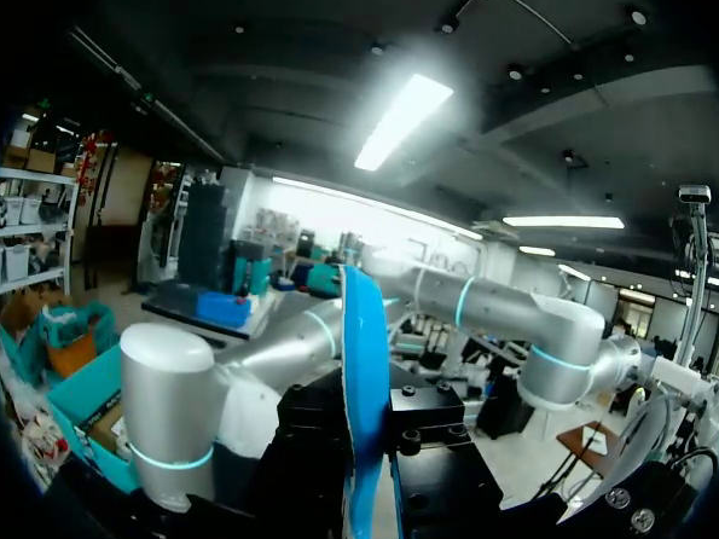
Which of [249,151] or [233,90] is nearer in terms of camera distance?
[233,90]

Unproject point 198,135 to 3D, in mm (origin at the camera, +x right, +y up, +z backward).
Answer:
(-2729, 2246, -3244)

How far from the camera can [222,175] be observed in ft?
14.79

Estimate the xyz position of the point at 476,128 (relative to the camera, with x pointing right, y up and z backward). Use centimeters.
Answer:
(126.8, 155.6, -228.6)

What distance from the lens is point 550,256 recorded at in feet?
16.25

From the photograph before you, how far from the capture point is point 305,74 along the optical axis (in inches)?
82.20

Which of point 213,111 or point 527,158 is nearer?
point 527,158

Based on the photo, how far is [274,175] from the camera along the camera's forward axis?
469.8 cm

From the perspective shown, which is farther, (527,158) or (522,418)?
(527,158)

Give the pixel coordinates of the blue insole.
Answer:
[363, 363]

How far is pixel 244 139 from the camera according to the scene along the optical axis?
4.27 meters

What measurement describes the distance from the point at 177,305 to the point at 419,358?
80.73 inches

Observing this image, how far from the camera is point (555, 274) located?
193.63 inches

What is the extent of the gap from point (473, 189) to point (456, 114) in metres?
2.04

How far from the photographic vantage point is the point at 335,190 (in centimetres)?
489.4

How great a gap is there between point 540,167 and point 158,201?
5.39 metres

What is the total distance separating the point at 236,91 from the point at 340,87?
5.180 ft

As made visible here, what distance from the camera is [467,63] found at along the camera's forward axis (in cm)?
153.4
